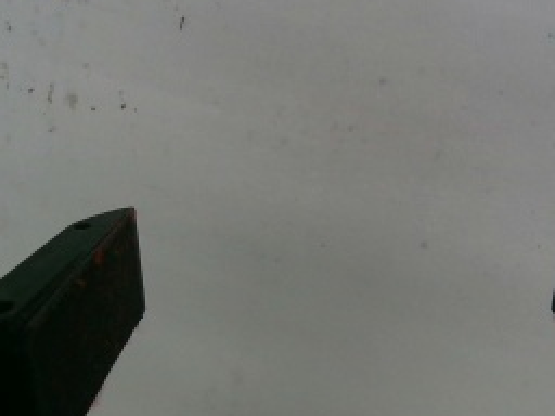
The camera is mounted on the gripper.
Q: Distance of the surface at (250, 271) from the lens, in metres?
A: Maybe 0.205 metres.
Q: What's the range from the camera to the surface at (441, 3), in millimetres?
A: About 167 millimetres from the camera.
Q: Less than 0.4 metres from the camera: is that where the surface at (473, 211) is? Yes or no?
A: Yes.
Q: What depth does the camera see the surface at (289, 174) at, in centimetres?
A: Its depth is about 19.2 centimetres.
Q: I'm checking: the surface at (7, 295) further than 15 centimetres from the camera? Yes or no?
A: No.
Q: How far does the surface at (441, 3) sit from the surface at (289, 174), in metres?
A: Straight line: 0.086 metres.
